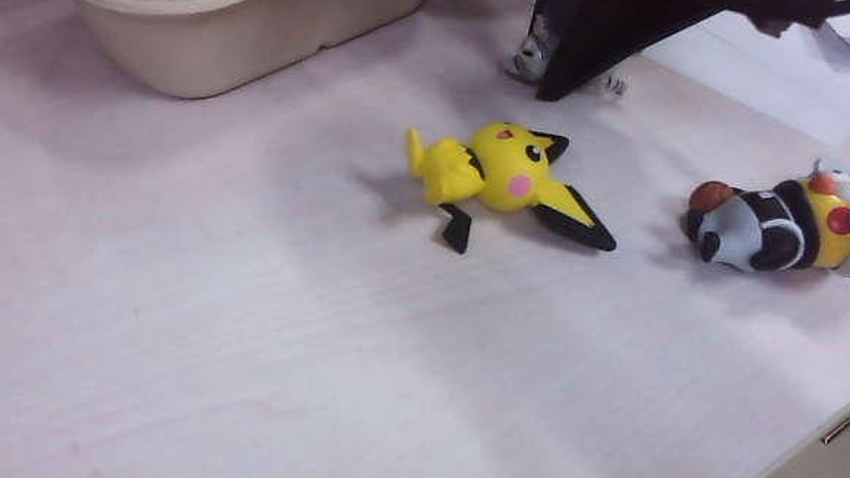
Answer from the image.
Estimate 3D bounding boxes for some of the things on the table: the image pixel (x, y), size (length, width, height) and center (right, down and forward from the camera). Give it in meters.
- yellow pichu figurine: [504, 165], [0.064, 0.052, 0.025], [0.029, -0.017, 0.236] m

